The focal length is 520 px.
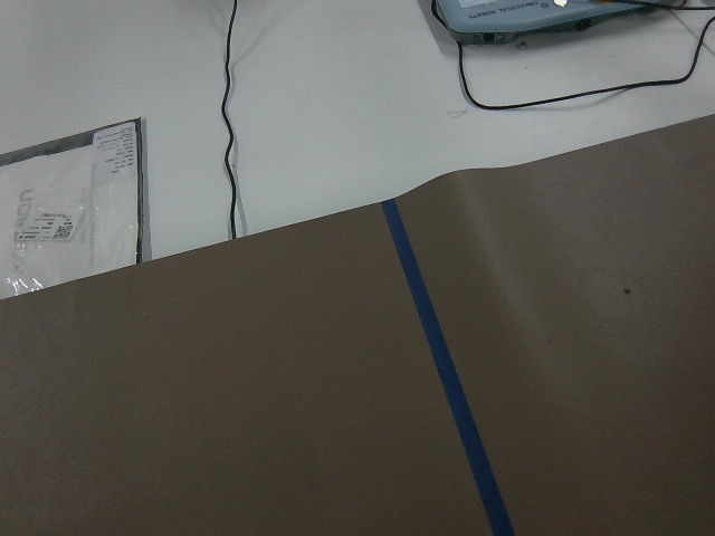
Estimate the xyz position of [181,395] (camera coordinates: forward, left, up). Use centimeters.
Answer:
(31.8, 10.8, -7.6)

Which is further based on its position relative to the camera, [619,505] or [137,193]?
[137,193]

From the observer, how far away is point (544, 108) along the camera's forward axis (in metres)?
0.551

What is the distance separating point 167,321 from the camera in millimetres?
346

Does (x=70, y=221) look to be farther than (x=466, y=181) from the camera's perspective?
Yes

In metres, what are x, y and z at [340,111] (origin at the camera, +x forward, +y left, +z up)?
(0.584, 0.020, 0.180)

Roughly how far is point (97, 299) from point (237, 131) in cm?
29.0

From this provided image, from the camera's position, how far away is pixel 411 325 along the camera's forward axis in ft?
1.059

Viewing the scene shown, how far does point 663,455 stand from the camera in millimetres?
266

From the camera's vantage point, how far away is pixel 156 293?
359mm

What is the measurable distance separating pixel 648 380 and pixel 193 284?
288mm

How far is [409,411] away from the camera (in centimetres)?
29.5

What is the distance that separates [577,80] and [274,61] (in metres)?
0.354

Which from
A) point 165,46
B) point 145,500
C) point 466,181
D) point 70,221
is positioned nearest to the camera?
point 145,500

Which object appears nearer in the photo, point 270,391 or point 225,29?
point 270,391

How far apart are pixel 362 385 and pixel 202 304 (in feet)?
0.407

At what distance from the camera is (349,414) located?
11.76 inches

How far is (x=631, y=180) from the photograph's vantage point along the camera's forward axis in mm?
360

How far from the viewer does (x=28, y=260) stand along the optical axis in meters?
0.515

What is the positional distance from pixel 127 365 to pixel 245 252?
0.106m

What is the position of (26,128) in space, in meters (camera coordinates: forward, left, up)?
(0.624, 0.400, 0.172)

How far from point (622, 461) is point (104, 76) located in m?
0.698

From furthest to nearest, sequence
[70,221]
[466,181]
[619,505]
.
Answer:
1. [70,221]
2. [466,181]
3. [619,505]
